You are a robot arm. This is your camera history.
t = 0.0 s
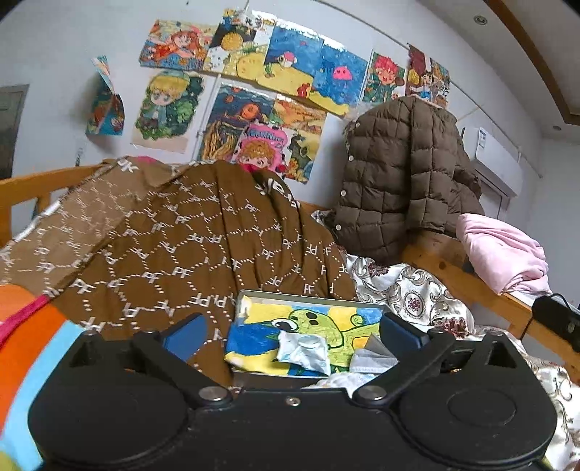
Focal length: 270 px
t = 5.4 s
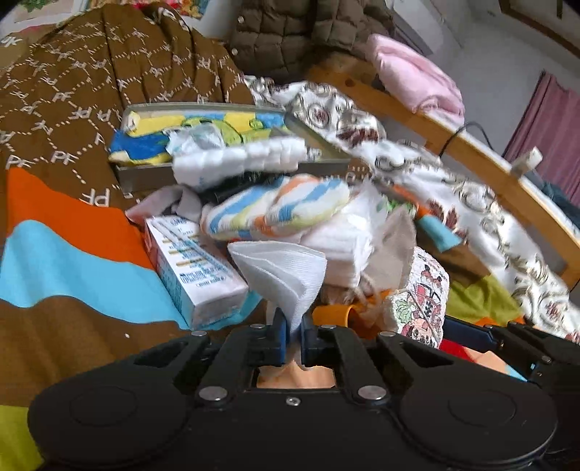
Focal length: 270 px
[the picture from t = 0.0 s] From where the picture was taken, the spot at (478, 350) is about 73 mm away.
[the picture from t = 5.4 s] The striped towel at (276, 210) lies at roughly 181 mm from the camera.
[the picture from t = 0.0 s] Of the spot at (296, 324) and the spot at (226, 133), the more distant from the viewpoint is the spot at (226, 133).
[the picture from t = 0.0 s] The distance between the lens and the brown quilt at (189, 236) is 559 mm.
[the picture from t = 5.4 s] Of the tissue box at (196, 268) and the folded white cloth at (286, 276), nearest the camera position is the folded white cloth.
